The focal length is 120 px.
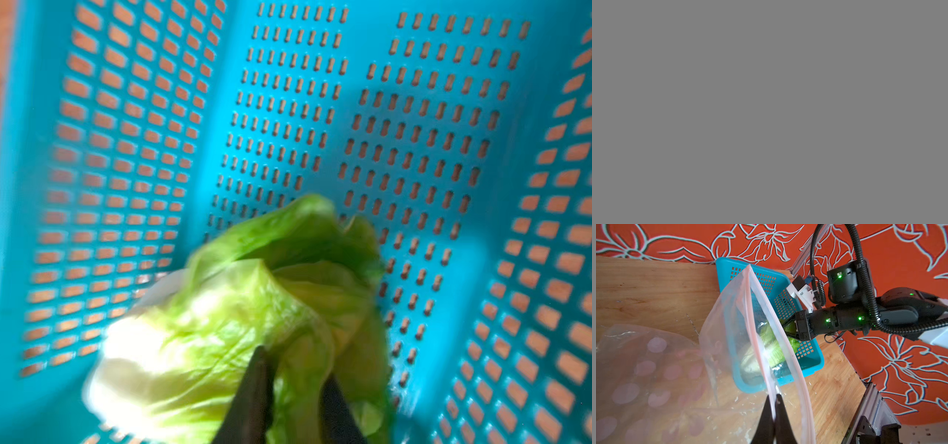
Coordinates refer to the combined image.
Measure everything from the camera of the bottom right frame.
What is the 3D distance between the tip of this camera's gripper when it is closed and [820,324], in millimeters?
221

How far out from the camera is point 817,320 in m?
0.28

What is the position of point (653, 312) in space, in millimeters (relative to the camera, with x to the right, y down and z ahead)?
(-292, -42, 298)

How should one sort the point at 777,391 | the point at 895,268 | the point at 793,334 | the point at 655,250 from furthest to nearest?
the point at 895,268 → the point at 655,250 → the point at 793,334 → the point at 777,391

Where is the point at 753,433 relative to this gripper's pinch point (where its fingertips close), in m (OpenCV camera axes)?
(-0.049, 0.179, 0.196)

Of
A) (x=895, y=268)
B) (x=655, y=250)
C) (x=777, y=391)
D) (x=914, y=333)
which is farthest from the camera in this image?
(x=895, y=268)

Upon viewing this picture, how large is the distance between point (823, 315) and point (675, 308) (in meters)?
0.38

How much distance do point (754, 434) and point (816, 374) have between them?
1.469ft

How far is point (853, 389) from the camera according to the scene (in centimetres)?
53.0

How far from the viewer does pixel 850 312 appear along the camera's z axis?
243mm

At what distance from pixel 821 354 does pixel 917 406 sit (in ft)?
1.71

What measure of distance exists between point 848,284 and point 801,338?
0.14 metres

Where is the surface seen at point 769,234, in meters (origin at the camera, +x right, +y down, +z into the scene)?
(-0.019, -0.368, 0.506)

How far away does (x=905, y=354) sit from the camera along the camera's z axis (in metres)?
0.51

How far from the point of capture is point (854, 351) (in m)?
0.66

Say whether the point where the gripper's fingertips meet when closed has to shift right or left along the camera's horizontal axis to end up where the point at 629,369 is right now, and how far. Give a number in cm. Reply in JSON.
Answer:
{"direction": "left", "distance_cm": 27.7}

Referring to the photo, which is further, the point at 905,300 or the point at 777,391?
the point at 905,300

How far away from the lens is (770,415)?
72 millimetres

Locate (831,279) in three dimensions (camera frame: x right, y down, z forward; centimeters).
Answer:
(10.9, -9.1, 23.7)

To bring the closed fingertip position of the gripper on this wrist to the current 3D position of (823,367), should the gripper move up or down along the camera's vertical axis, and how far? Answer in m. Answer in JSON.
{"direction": "down", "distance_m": 0.092}

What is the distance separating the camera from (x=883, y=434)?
377 mm

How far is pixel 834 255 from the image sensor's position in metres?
0.61

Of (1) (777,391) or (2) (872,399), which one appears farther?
(2) (872,399)

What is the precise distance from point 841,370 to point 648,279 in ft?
2.41

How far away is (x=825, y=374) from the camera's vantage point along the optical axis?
0.49 metres

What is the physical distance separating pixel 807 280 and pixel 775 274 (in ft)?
0.61

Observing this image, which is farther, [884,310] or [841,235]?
[841,235]
